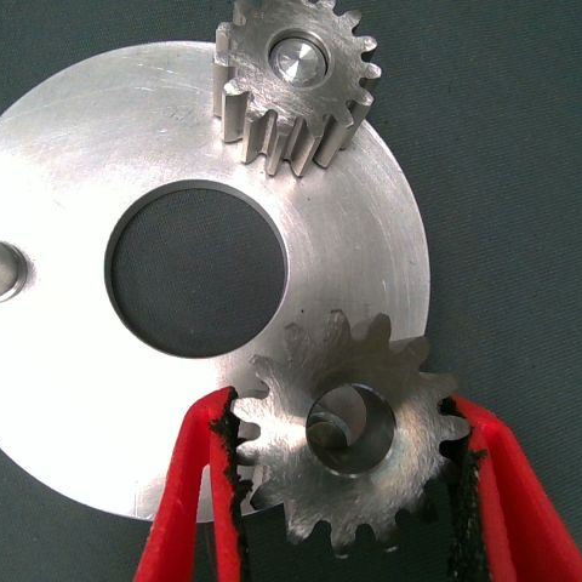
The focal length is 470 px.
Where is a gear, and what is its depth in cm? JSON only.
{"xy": [292, 79], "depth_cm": 10.6}
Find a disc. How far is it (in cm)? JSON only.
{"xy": [83, 403], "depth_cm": 12.0}
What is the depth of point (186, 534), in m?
0.07
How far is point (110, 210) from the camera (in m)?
0.13
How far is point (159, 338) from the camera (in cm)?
12.9
